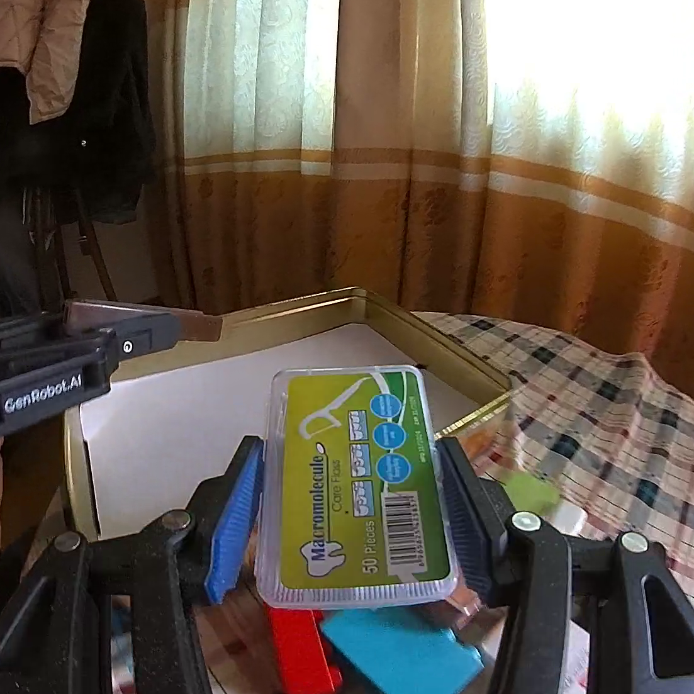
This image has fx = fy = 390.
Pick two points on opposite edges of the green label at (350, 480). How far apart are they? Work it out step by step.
True span ≈ 4.2 cm
Edge pixels: (283, 483), (435, 477)
Span in the image = sqrt((435 - 283)^2 + (483 - 477)^2) = 152 px
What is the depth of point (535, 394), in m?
0.329
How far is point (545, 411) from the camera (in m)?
0.308
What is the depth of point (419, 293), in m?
0.835
